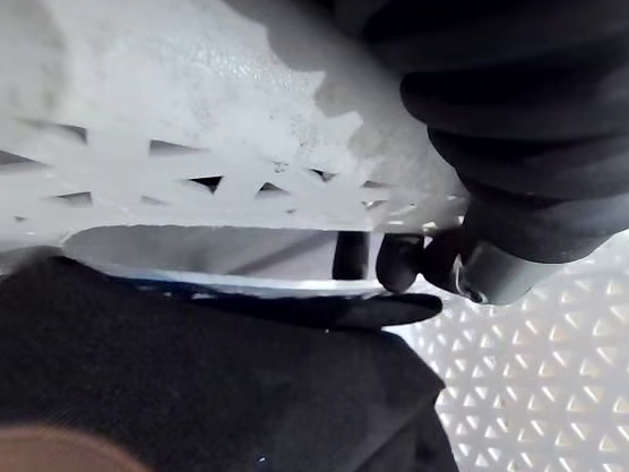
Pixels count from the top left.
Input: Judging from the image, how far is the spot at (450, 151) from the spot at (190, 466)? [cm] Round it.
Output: Looks like 9 cm.
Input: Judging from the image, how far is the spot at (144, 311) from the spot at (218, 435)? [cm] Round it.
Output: Looks like 4 cm.
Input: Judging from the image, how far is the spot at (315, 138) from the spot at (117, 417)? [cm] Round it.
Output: Looks like 8 cm.
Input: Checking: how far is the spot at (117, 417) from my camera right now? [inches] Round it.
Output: It's 3 in away.
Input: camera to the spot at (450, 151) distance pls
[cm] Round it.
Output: That's 6 cm.
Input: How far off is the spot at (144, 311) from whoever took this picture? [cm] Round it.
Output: About 10 cm.
